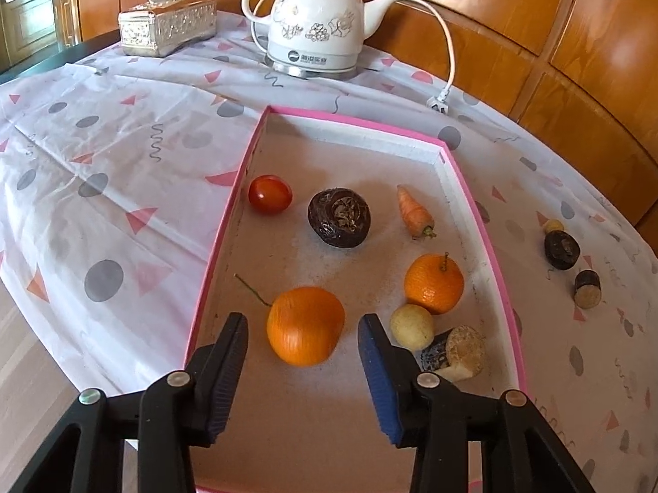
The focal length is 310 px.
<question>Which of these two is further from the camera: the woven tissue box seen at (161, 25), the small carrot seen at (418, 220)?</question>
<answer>woven tissue box</answer>
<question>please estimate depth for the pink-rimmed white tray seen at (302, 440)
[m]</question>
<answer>0.133</answer>
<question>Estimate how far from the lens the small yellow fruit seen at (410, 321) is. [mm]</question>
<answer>162</answer>
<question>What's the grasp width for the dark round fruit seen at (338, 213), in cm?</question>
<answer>4.3</answer>
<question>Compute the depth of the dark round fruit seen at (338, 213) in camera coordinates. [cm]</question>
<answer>20.1</answer>
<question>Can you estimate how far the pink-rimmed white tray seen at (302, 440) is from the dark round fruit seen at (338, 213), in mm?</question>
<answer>140</answer>
